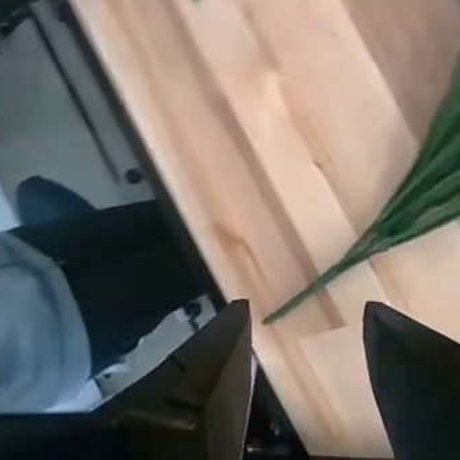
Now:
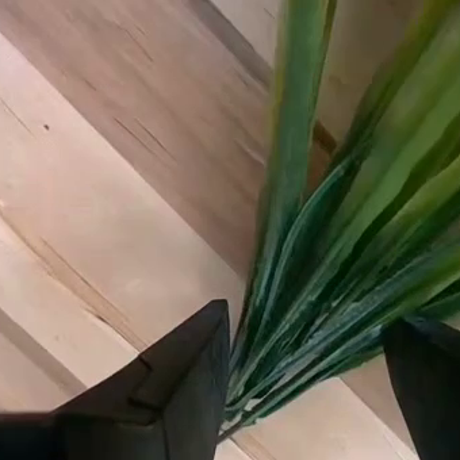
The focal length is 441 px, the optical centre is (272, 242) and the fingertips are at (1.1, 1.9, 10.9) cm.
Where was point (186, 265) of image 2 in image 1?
[384, 133]
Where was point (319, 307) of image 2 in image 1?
out of view
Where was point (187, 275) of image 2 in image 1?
[383, 140]
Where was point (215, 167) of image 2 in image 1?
[425, 67]
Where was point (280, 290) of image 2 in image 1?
[436, 148]
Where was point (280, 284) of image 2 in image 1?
[437, 144]
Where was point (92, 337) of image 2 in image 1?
[306, 178]
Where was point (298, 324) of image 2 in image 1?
[440, 170]
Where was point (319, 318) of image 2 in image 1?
out of view
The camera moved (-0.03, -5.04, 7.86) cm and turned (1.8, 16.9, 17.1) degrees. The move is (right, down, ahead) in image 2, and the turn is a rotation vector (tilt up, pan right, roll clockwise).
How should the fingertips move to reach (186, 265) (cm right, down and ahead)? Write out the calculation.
Same point in image 1: (384, 133)
Lens distortion: small
Corrected for the turn = (384, 133) rotated by (-1.8, -16.9, -17.1) degrees = (219, 141)
Disparity in y = 141 - 265 = -124 px
Pixels from centre = 141 - 242 = -101 px
Depth = (focal length * move down - pixels from centre * move ahead) / disparity = (441 * (-5.04) - (-101) * 7.86) / (-124) = (-2222.64 - (-793.86)) / (-124) = -1428.78 / (-124) = 11.5 cm
Right of the camera = (x - centre x) * depth / focal length = (186 - 272) * 11.5 / 441 = -2.2 cm
Down from the camera = (y - centre y) * depth / focal length = (265 - 242) * 11.5 / 441 = 0.6 cm
Offset = (right, down, depth) - fingertips = (-2.2, 0.6, 11.5) - (1.1, 1.9, 10.9) = (-3.3, -1.3, 0.6) cm
If I closed now, would that point be between the fingertips? maybe
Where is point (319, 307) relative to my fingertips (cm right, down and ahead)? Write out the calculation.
Same point in image 1: out of view, so can't triangulate
Depth by eye: about 10.0 cm
Right of the camera = (x - centre x) * depth / focal length = (319 - 272) * 10.0 / 441 = 1.1 cm
Down from the camera = (y - centre y) * depth / focal length = (307 - 242) * 10.0 / 441 = 1.5 cm
Offset = (right, down, depth) - fingertips = (1.1, 1.5, 10.0) - (1.1, 1.9, 10.9) = (0.0, -0.4, -0.9) cm
If I closed now, would that point be between the fingertips? yes
